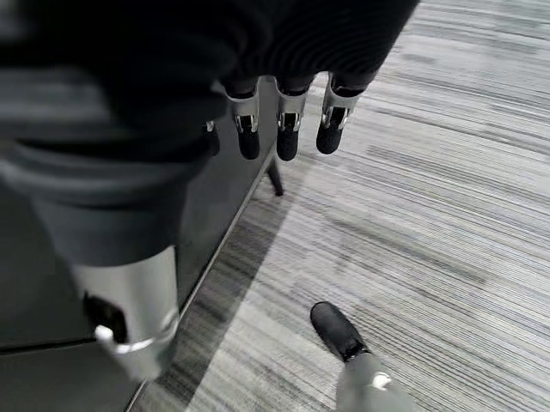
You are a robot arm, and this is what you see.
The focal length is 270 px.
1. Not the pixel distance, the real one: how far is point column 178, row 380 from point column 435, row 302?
0.578 m
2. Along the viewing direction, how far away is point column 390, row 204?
0.646 m
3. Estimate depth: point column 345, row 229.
0.648 m
